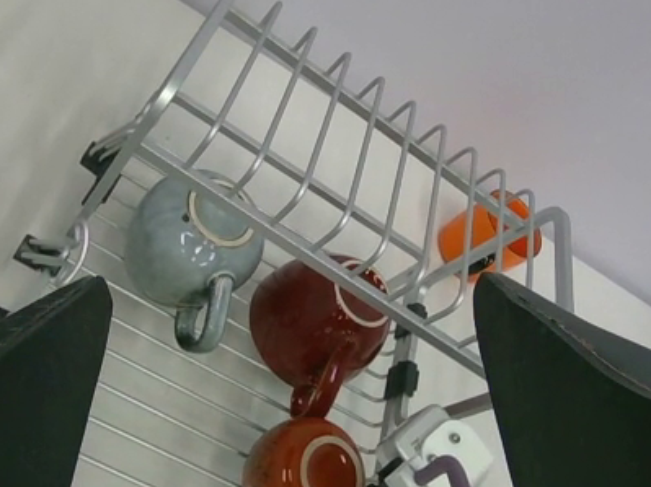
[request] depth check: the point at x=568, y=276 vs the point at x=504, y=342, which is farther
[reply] The point at x=568, y=276.
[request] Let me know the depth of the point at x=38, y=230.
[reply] 19.3 inches.
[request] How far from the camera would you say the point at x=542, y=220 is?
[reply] 19.8 inches.
